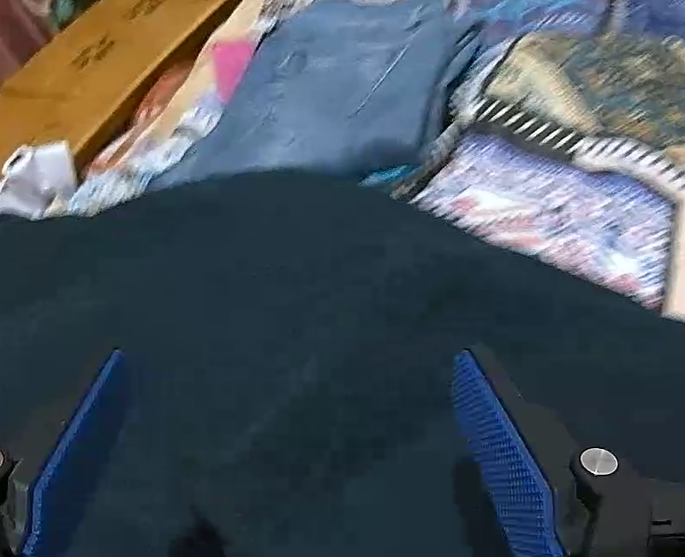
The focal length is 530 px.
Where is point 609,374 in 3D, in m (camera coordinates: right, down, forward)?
(0.108, 0.040, 0.193)

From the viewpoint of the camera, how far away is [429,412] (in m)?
0.19

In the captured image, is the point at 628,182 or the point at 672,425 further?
the point at 628,182

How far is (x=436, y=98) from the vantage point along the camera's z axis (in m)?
0.34

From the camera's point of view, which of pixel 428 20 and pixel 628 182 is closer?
pixel 628 182

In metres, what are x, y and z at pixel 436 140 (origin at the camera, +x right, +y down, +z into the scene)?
(0.061, -0.088, 0.330)

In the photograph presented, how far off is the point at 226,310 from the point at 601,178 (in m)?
0.25

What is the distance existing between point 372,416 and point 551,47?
0.35 meters

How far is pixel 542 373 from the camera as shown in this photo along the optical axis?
198 millimetres

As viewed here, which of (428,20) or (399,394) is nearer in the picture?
(399,394)

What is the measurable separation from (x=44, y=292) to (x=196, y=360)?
14.1 centimetres

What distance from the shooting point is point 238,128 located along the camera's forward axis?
0.42 meters

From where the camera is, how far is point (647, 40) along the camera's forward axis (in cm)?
38.2

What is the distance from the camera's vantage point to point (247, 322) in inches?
9.20

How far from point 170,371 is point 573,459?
18.2 centimetres

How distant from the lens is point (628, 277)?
27.2cm

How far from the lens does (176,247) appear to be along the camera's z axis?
282mm
